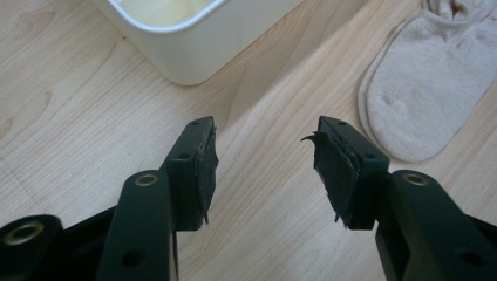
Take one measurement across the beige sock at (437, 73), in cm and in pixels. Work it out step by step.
True size ≈ 8.6 cm
Edge pixels: (390, 39), (476, 101)
Apparent size = sqrt((476 - 390)^2 + (101 - 39)^2) = 106 px
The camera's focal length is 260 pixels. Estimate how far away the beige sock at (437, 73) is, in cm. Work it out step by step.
Depth = focal length * true size / apparent size = 260 * 8.6 / 106 = 21.1 cm
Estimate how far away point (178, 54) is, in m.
0.152
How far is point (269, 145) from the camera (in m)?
0.195
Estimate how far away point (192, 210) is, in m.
0.083
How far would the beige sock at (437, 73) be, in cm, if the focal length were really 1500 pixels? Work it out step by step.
Depth = focal length * true size / apparent size = 1500 * 8.6 / 106 = 121.7 cm
